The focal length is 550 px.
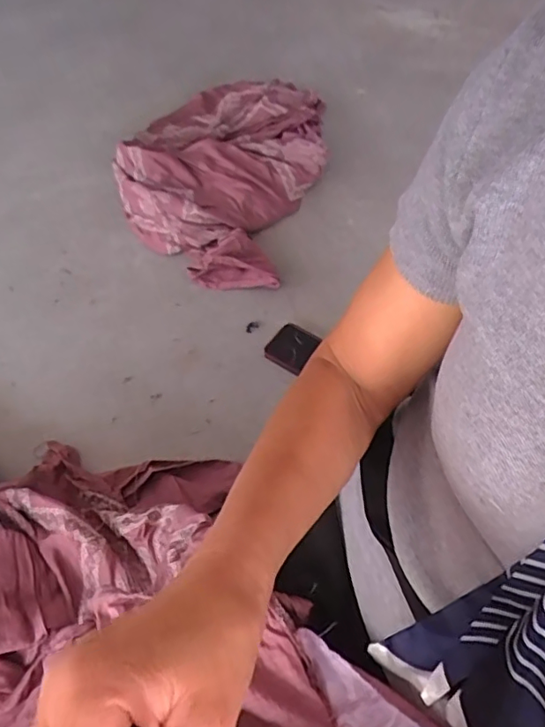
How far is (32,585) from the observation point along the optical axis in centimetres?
61.4

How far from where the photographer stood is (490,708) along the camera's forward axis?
0.942 feet

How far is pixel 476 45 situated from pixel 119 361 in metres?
1.36

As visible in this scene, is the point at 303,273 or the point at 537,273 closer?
the point at 537,273

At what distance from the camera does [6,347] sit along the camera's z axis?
901 mm

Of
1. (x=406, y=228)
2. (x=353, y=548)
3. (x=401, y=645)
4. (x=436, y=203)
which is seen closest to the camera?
(x=436, y=203)

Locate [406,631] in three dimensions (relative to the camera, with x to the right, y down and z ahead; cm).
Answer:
(8.0, 16.0, 33.1)

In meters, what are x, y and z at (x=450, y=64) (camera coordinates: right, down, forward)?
(0.486, -0.817, 1.519)

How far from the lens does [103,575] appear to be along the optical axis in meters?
0.61

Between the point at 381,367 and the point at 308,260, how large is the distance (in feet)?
2.47

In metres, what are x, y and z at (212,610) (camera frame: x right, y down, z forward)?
(-0.023, 0.095, 0.214)

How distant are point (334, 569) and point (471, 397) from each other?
0.20m

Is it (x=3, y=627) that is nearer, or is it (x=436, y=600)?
(x=436, y=600)

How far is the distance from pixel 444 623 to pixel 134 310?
798 mm

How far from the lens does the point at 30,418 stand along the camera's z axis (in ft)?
2.74

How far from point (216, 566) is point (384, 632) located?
0.557ft

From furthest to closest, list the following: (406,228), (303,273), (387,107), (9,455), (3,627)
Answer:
(387,107), (303,273), (9,455), (3,627), (406,228)

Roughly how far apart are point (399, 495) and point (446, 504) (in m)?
0.04

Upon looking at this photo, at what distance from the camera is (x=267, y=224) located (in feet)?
3.47

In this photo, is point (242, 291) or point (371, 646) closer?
point (371, 646)

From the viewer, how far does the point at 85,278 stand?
1.02 m

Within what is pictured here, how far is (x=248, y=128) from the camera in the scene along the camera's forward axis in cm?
117.9

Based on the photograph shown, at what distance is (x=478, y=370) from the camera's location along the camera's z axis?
0.24 m
